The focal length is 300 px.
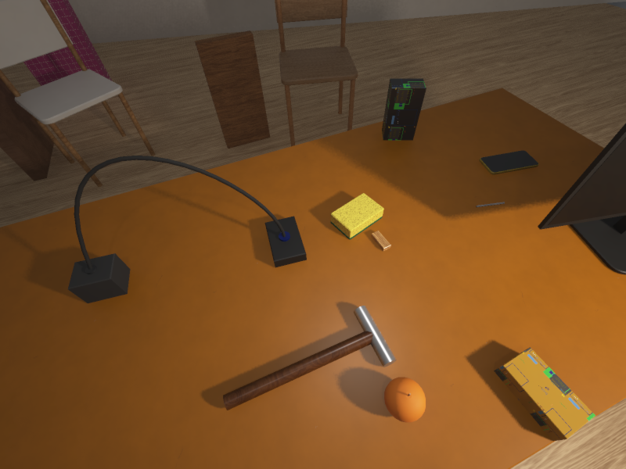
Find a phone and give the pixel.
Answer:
(509, 162)

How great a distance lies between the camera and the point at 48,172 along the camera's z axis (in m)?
1.999

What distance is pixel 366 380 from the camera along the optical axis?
52.9 cm

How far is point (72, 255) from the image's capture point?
2.354 feet

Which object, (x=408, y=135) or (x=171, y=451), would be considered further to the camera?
(x=408, y=135)

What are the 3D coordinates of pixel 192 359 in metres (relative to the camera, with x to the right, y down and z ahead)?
(-0.221, 0.231, 0.561)

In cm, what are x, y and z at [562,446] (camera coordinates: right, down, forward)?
(82.7, 70.5, 101.1)

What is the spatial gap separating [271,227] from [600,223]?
76.8cm

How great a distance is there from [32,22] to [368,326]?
2.285 m

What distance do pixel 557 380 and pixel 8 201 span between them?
8.680 feet

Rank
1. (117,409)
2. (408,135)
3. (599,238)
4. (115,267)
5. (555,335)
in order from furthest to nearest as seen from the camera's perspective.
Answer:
(408,135), (599,238), (115,267), (555,335), (117,409)

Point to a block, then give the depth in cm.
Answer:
[380,241], 69.8 cm

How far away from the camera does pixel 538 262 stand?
0.662 meters

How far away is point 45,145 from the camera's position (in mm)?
2076

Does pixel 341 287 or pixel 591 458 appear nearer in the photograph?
pixel 341 287

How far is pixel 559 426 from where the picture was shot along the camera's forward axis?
1.470ft

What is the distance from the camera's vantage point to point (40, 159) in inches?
76.94

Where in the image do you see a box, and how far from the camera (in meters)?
[403,108], 0.866 meters

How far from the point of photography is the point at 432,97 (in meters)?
2.410

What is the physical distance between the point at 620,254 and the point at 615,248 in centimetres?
1.5
